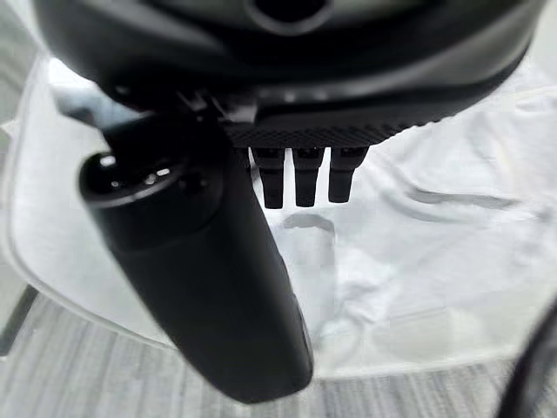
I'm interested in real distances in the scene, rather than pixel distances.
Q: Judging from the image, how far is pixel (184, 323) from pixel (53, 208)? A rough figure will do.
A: 10 inches
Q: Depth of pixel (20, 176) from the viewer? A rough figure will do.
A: 10 inches
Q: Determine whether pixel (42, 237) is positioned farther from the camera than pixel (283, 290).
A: yes
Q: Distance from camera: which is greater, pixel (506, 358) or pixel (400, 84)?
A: pixel (506, 358)
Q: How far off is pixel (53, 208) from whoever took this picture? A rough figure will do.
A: 9 inches
